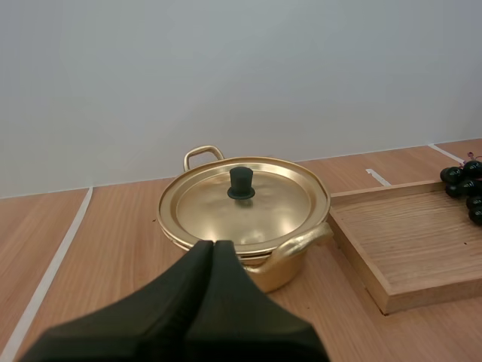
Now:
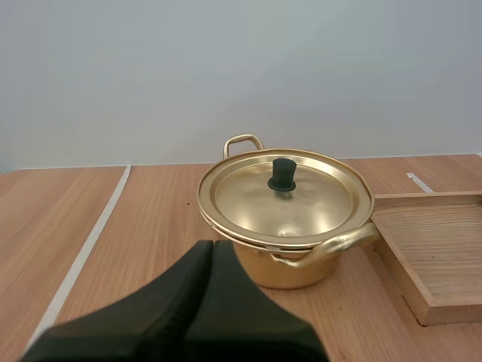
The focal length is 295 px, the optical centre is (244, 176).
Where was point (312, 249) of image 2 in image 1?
[270, 253]
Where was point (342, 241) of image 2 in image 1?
[297, 243]
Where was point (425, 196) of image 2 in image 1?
[382, 190]
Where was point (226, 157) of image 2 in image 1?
[186, 170]
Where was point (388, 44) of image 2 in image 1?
[335, 48]
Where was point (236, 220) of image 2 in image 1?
[198, 233]
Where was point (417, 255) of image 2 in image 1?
[377, 247]
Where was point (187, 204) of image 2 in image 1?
[153, 220]
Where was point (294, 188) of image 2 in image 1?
[253, 195]
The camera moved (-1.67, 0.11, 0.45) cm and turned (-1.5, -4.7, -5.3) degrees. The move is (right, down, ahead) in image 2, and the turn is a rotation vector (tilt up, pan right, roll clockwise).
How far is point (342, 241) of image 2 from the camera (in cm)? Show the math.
In image 1: (297, 243)
Lens distortion: small
With the camera's turn undone = (297, 243) rotated by (1.5, 4.7, 5.3) degrees = (316, 242)
Shift in x = 316 - 342 = -26 px
Pixels from centre = 316 - 244 = 72 px
Depth = (focal length * move right - pixels from centre * move ahead) / shift = (295 * (-1.67) - 72 * 0.45) / (-26) = (-492.65 - 32.4) / (-26) = -525.05 / (-26) = 20.2 cm
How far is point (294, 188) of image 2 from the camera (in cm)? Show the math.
In image 1: (253, 195)
Lens distortion: small
With the camera's turn undone = (253, 195) rotated by (1.5, 4.7, 5.3) degrees = (276, 189)
Shift in x = 276 - 294 = -18 px
Pixels from centre = 276 - 244 = 32 px
Depth = (focal length * move right - pixels from centre * move ahead) / shift = (295 * (-1.67) - 32 * 0.45) / (-18) = (-492.65 - 14.4) / (-18) = -507.05 / (-18) = 28.2 cm
